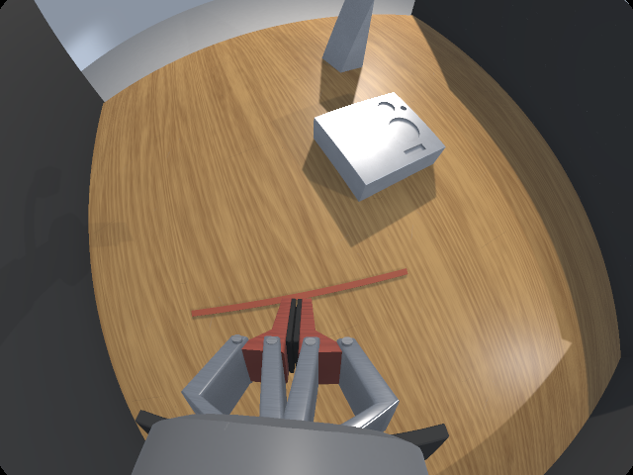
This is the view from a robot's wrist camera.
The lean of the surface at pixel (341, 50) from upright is 19 deg.
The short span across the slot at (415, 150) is 0.4 inches.
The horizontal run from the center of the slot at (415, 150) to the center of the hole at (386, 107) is 3.6 inches.
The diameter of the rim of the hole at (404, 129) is 2.0 inches.
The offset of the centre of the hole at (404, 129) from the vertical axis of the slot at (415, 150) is 1.6 inches.
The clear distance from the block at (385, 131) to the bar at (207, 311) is 4.2 inches.
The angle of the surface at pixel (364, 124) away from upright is 90 deg.
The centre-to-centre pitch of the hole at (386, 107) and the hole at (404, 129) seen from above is 2.0 inches.
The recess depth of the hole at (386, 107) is 0.2 inches.
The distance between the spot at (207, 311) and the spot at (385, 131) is 13.8 inches.
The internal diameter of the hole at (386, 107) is 1.1 inches.
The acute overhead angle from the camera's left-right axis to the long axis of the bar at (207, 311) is 12 deg.
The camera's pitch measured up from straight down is 17 deg.
